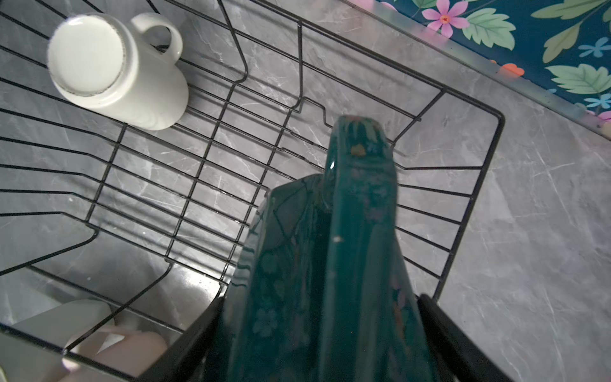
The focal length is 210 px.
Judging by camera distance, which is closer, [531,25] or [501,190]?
[531,25]

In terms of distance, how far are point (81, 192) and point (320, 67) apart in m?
0.363

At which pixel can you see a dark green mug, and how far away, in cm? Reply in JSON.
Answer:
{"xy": [330, 247], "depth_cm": 6.4}

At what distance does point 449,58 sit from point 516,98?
113 mm

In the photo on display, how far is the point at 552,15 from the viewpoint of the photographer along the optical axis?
237mm

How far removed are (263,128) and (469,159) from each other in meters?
0.294

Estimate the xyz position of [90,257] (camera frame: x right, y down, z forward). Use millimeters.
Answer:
(-306, 90, 291)

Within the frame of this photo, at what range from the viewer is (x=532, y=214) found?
0.311 m

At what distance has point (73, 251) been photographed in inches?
11.42

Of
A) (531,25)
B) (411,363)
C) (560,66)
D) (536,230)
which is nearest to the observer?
(411,363)

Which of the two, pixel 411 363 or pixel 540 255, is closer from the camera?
pixel 411 363

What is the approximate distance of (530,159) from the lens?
31.1 cm

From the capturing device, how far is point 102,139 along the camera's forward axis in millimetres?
290

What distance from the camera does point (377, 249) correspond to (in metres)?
0.062

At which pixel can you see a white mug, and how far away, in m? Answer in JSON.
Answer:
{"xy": [113, 66], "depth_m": 0.190}

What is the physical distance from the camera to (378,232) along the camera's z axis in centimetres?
6.4

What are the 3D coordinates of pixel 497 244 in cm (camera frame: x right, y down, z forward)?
(26.2, 8.0, 30.9)

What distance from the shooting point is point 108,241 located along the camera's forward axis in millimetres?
291
